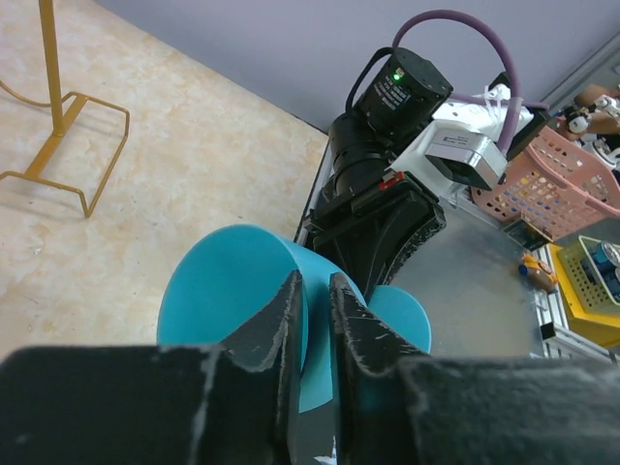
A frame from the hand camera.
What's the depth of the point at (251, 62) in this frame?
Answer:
72.8cm
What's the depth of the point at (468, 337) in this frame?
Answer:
62.2cm
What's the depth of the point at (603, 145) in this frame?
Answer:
111.6cm
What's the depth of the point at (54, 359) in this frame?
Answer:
3.4cm
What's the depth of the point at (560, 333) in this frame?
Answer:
70.4cm
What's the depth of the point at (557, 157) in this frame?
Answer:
90.2cm
